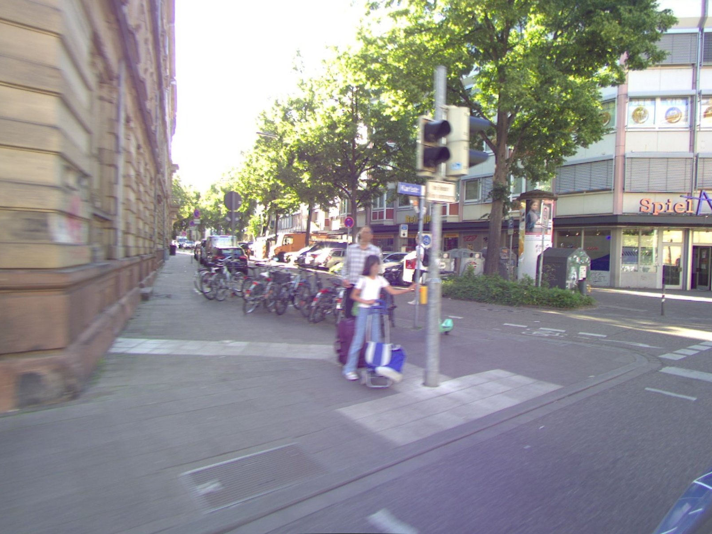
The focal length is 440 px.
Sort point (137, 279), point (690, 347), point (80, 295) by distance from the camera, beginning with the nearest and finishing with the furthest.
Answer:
point (80, 295)
point (690, 347)
point (137, 279)

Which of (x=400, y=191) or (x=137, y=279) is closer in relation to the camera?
(x=137, y=279)

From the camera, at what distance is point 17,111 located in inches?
152

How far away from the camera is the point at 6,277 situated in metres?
3.75

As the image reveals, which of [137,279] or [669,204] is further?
[669,204]

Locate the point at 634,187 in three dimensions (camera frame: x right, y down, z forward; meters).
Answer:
(13.97, -3.85, 22.22)

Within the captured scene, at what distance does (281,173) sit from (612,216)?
2148 cm

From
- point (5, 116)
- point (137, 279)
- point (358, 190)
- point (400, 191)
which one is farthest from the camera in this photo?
point (400, 191)

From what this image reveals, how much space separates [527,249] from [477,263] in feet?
8.62

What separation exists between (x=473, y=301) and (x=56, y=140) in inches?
476

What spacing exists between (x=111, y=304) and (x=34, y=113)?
3943 mm

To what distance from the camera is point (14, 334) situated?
3822 millimetres

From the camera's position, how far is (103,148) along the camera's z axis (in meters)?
7.34

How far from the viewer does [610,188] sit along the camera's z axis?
904 inches

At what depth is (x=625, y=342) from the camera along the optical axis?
25.0ft

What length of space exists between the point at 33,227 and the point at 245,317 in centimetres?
516

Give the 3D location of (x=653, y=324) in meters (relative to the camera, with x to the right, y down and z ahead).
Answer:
(6.78, 1.26, 10.14)

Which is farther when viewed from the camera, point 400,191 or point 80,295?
point 400,191

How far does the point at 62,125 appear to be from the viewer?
421cm

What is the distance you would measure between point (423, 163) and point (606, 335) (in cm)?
593

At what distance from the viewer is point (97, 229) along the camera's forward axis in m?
6.80

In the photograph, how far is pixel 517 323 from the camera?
9.46 metres

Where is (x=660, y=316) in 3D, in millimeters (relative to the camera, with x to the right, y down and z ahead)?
(8134, 1260, 11869)
